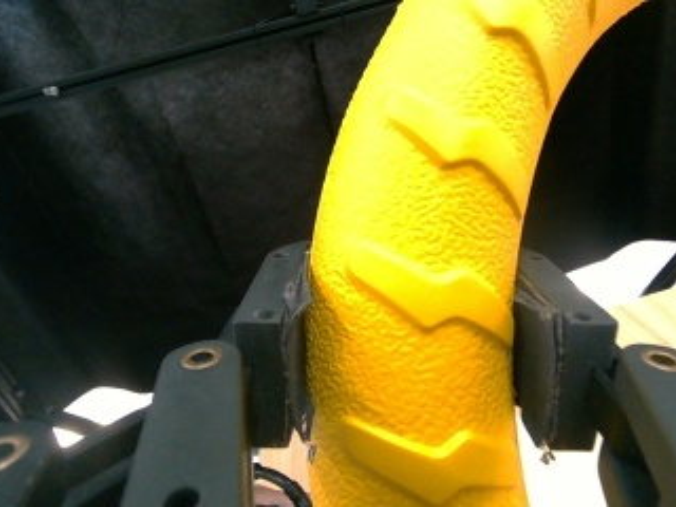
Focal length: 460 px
The point at <296, 157> vs the point at <70, 404>, which is nearer the lens?
(A) the point at <296, 157>
(B) the point at <70, 404>
-> (A)
How far does the point at <472, 220> lie from the point of view of this shot?
(A) 46 mm
(B) 75 mm
-> (B)
I'm trying to figure out if the point at <546, 191> or the point at <372, 400> is closer to the camera. Which?
(A) the point at <372, 400>
(B) the point at <546, 191>
-> (A)
Tell me how far into the scene the point at <655, 269> sits, measured from the camera.
(A) 1211 mm
(B) 1940 mm
-> (A)
What's the distance to the point at <15, 203> from the camera position?
(A) 2471 mm
(B) 1167 mm
-> (B)
